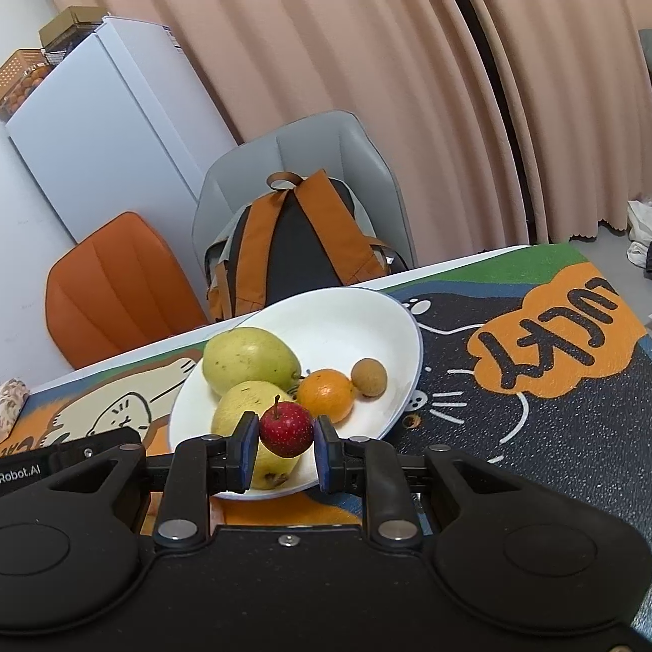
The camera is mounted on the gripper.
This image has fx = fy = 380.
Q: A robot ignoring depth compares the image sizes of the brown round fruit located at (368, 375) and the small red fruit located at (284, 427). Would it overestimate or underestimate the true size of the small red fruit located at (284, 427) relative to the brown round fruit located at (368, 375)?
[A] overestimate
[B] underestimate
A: [A]
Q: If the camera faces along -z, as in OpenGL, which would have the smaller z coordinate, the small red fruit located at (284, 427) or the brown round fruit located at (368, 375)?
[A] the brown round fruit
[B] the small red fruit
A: [A]
